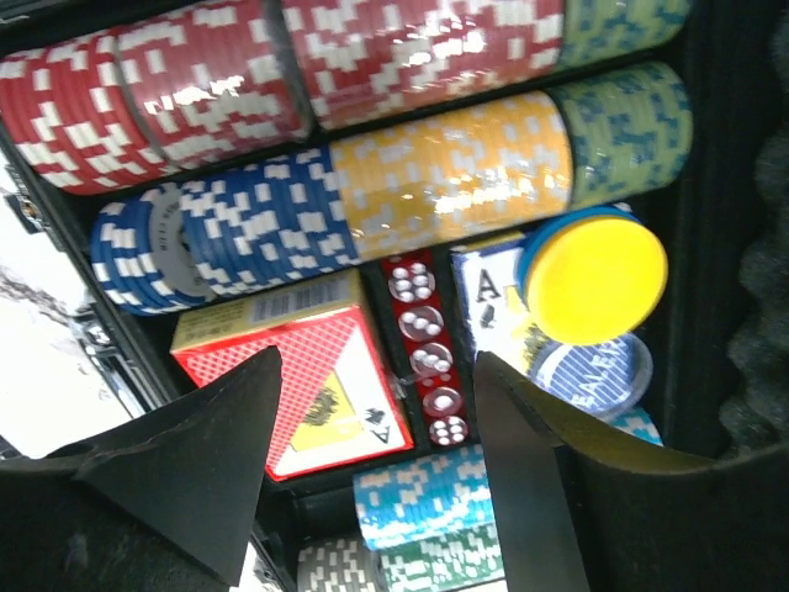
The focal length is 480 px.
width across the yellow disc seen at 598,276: 0.05 meters
